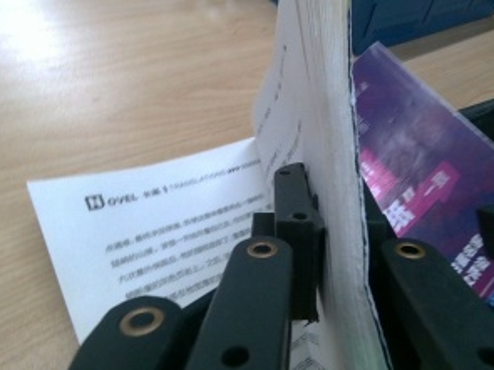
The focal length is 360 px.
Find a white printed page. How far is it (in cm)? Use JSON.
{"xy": [144, 226], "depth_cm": 14.9}
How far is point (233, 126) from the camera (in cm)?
20.1
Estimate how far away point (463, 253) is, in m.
0.147
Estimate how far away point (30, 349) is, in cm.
11.4
